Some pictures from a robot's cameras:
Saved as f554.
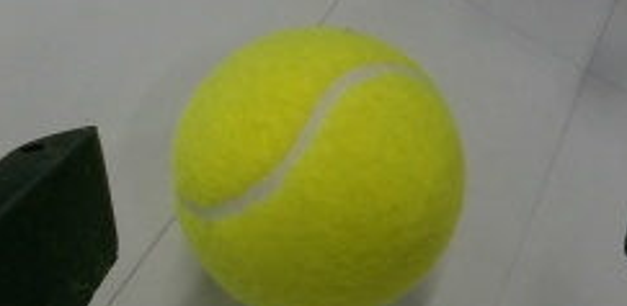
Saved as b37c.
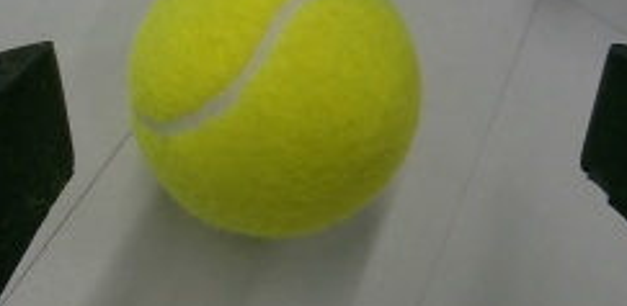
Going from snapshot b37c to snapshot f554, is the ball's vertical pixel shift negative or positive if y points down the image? positive
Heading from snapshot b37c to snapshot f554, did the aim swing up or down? up
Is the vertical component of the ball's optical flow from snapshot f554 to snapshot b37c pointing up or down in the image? up
